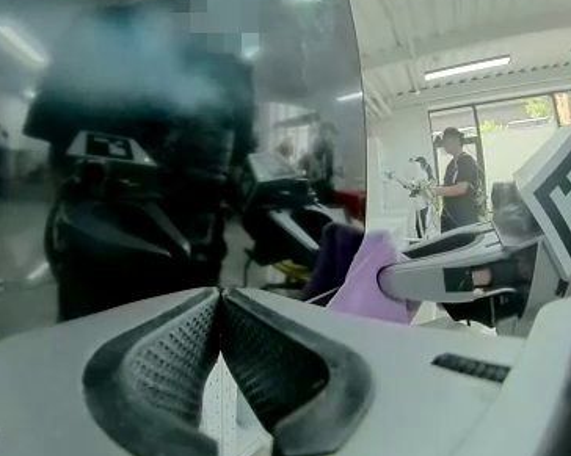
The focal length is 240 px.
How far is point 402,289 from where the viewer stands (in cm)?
18.7

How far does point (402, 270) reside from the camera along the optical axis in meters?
0.186

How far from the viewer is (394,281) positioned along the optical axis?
18.8cm

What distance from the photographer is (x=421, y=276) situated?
0.180m

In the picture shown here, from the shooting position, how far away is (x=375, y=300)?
194mm

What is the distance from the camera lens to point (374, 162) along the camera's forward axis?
3.761m

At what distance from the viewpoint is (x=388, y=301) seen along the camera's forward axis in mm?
194

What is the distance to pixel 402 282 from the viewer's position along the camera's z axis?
18.6 centimetres
